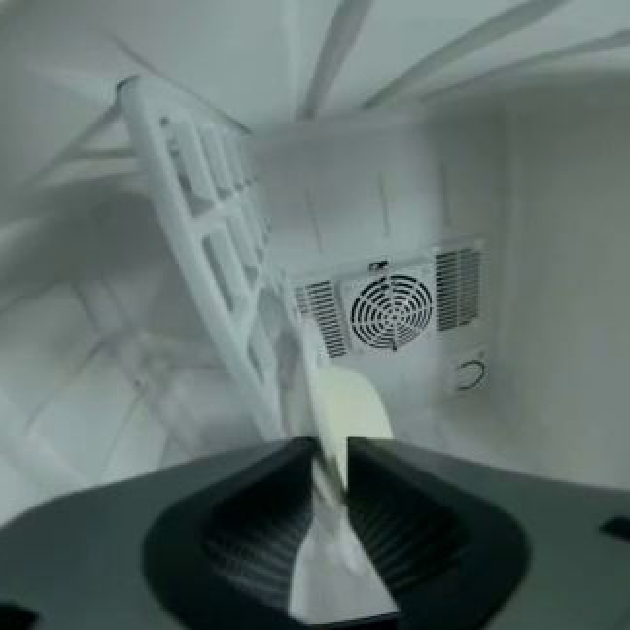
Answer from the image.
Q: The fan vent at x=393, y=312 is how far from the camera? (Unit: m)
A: Roughly 0.267 metres
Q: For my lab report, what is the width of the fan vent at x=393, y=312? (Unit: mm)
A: Roughly 81 millimetres
